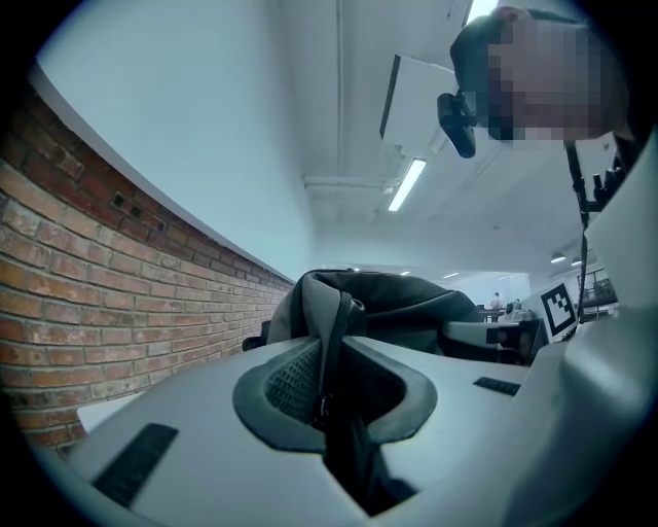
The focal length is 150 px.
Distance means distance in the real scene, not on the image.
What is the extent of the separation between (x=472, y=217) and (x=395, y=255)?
225.1 centimetres

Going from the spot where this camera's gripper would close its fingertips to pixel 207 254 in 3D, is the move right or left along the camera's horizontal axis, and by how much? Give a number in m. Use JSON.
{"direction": "left", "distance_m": 0.633}

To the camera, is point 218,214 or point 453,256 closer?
point 218,214

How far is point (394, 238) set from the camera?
3419 millimetres

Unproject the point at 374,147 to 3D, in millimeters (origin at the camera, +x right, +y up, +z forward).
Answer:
(592, 1529, 1780)

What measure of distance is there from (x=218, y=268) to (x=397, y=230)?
355.6 cm

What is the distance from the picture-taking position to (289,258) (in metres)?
1.637

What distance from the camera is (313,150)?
1.767 m

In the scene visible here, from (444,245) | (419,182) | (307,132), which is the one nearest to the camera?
(307,132)

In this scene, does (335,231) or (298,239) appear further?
(335,231)

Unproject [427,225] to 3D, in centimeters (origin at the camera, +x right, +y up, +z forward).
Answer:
(237.4, 86.1, 341.8)

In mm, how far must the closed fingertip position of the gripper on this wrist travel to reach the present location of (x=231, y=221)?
792

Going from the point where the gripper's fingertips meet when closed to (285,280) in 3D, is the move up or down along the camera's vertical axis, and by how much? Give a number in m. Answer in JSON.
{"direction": "down", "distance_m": 0.196}

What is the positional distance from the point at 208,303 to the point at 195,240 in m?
0.327

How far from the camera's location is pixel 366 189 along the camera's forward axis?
2074mm

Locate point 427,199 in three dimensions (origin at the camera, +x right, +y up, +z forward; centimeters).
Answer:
(187.2, 120.0, 261.5)

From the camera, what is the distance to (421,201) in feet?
8.836

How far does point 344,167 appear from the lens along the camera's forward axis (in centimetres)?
214.0

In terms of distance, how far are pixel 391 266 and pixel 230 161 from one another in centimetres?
336.6

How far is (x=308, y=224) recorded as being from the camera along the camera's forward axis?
2593mm

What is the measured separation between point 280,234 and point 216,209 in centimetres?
78.0

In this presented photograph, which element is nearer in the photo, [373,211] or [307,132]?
[307,132]

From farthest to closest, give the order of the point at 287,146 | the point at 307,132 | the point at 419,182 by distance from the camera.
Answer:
the point at 419,182, the point at 307,132, the point at 287,146

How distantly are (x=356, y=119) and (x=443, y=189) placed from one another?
1.989m

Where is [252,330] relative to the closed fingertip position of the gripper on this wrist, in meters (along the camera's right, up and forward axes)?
(-0.643, -0.516, 1.005)

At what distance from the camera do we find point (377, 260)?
3.352 metres

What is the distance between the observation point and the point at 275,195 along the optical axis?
45.17 inches
